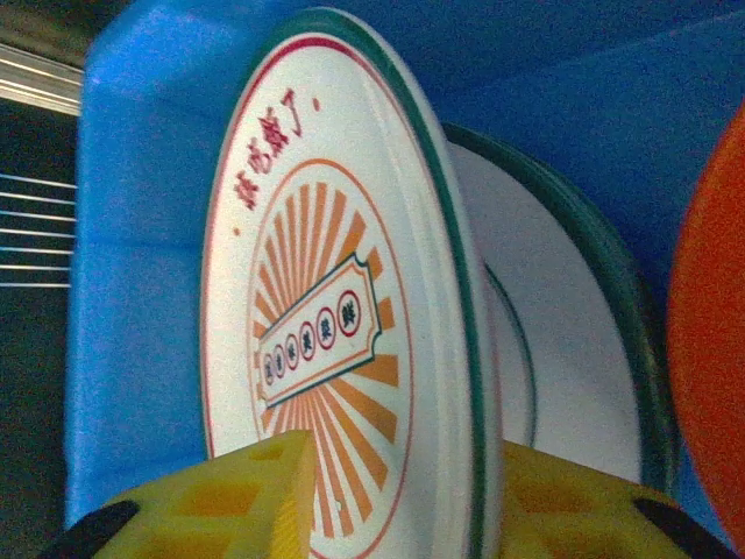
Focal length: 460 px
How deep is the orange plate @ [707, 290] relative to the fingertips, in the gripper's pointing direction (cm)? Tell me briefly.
0.6 cm in the pointing direction.
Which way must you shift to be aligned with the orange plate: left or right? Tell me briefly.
right
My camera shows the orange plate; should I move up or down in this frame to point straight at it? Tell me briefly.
Up, in its own frame.
